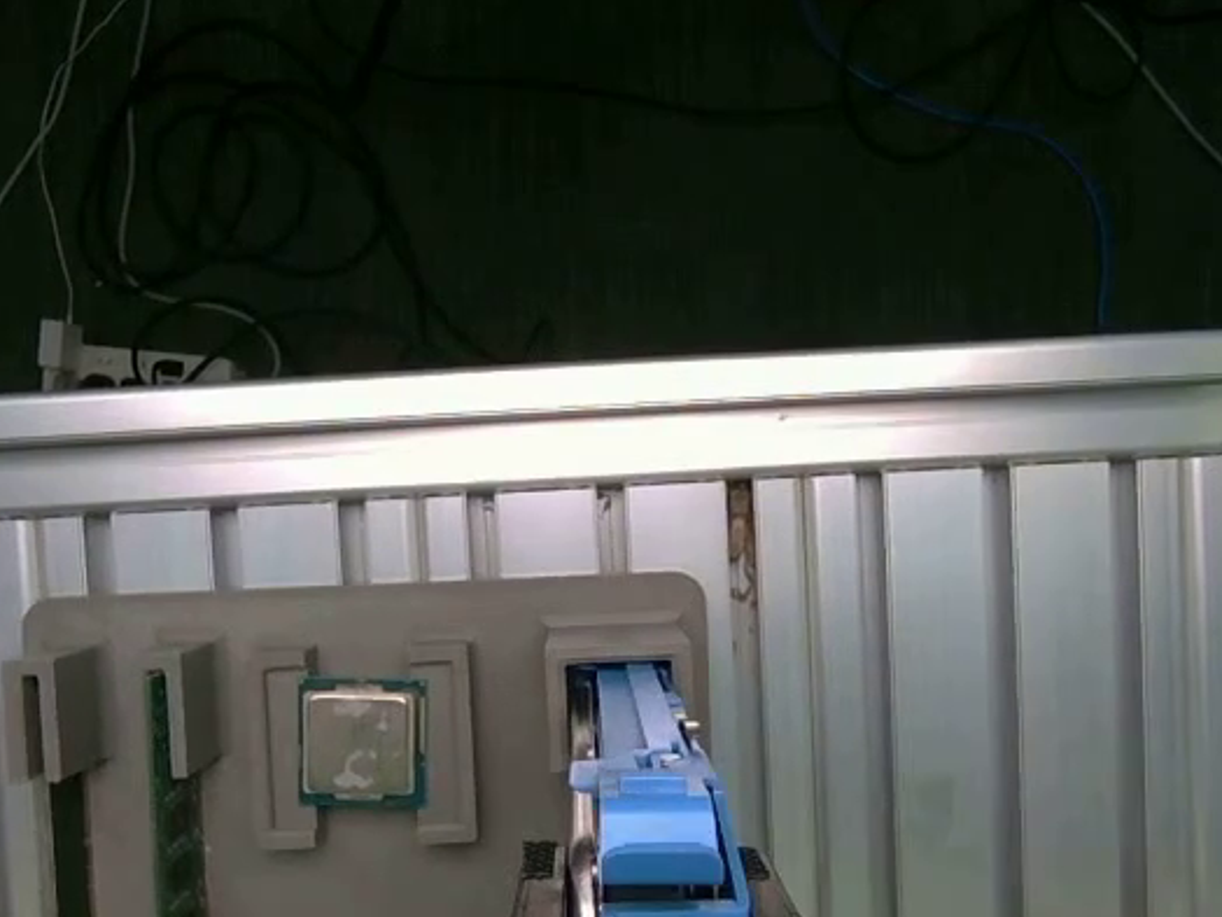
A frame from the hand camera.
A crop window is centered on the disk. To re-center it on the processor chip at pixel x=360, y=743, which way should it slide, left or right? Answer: left
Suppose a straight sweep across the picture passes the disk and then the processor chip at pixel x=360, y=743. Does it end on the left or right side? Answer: left
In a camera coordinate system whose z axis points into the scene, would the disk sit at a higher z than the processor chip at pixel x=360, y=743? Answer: no
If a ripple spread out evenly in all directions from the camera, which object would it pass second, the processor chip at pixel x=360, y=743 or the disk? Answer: the processor chip
